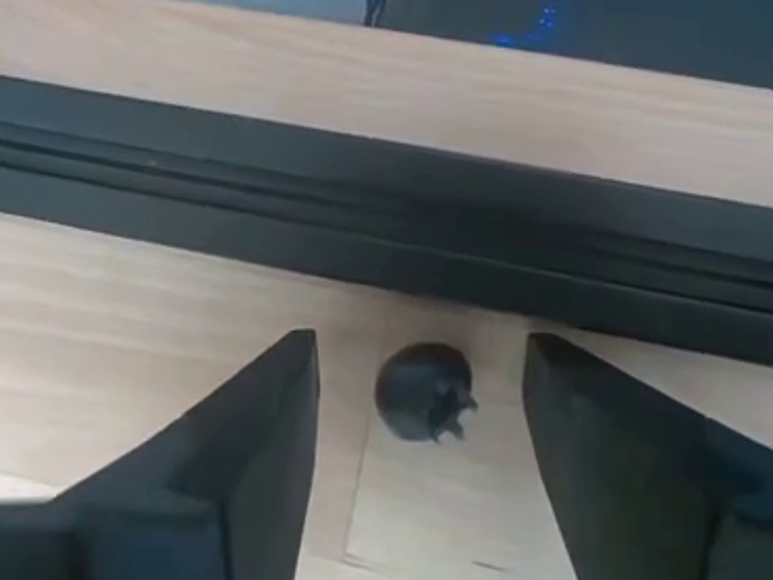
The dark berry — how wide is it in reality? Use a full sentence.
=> Side to side, the width of the dark berry is about 1.3 cm.
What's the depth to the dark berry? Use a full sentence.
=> The distance from the camera to the dark berry is 9.0 cm.
